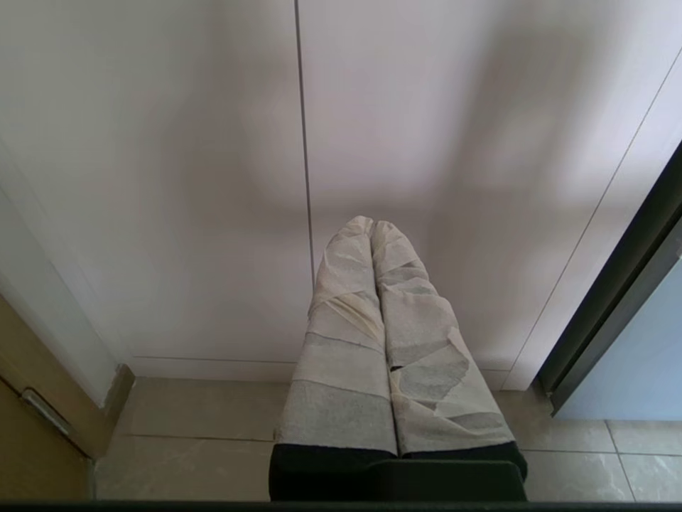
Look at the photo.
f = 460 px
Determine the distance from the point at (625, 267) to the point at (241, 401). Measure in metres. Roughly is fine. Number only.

0.91

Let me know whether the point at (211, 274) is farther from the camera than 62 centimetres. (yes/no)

yes

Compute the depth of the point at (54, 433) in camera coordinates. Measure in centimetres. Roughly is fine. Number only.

90

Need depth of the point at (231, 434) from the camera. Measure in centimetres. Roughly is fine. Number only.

113

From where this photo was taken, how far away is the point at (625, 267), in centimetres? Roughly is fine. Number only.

85

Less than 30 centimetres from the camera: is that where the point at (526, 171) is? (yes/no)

no

